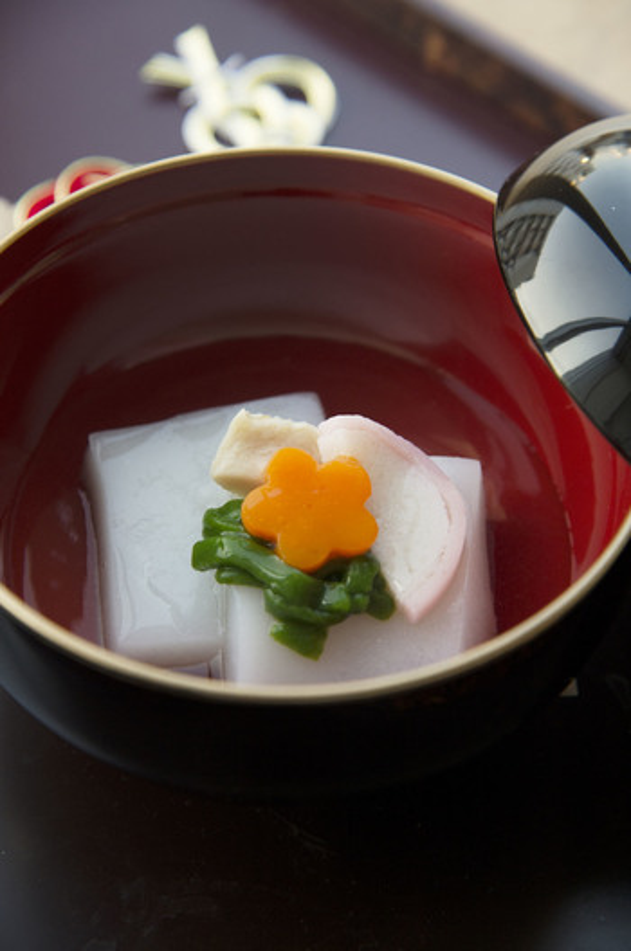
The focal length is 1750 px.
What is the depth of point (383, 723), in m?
0.277
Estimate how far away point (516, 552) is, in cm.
33.8
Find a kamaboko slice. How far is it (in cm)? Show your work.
Pixel: (404, 510)
Edge pixels: (361, 416), (442, 595)
Span in the image = sqrt((442 - 361)**2 + (595 - 416)**2) = 196 px
Physical span ~ 3.6 cm
Depth = focal length * physical span / span in the image = 1750 * 3.6 / 196 = 32.1 cm
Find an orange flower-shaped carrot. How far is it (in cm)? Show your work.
Pixel: (310, 508)
Edge pixels: (246, 498), (375, 523)
Span in the image = sqrt((375 - 246)**2 + (523 - 498)**2) = 131 px
Physical span ~ 2.4 cm
Depth = focal length * physical span / span in the image = 1750 * 2.4 / 131 = 32.1 cm
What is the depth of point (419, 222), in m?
0.356
